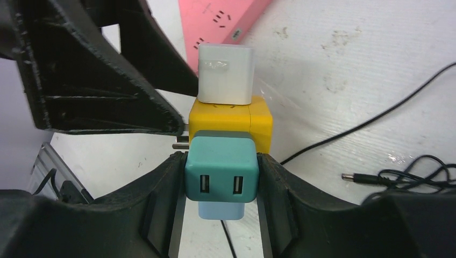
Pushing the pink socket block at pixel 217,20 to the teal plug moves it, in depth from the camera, closer
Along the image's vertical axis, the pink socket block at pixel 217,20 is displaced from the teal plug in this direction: up.
